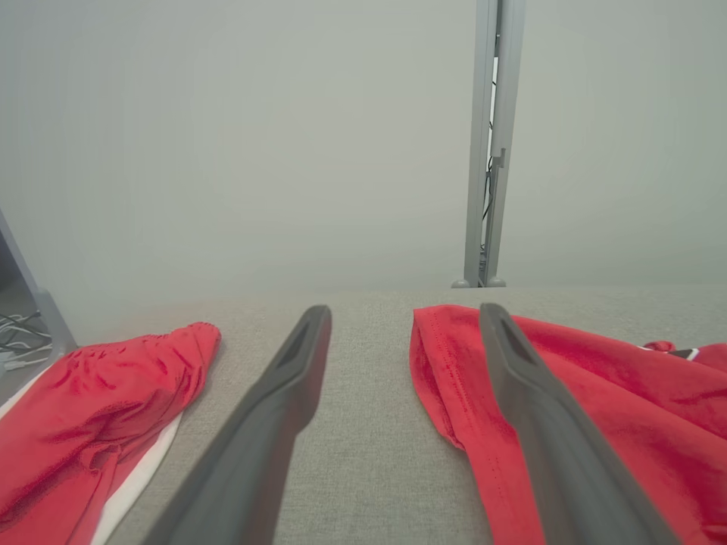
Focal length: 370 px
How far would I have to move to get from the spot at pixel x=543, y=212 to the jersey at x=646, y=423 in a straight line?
58.9 centimeters
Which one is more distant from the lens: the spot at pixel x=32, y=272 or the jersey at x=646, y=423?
the spot at pixel x=32, y=272
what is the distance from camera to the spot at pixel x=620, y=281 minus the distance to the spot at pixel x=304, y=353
63.9 centimeters
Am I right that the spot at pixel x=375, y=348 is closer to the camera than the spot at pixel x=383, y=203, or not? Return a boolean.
true
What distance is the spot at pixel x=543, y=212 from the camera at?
69.4 centimeters
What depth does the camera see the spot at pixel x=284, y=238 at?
78.3 centimeters
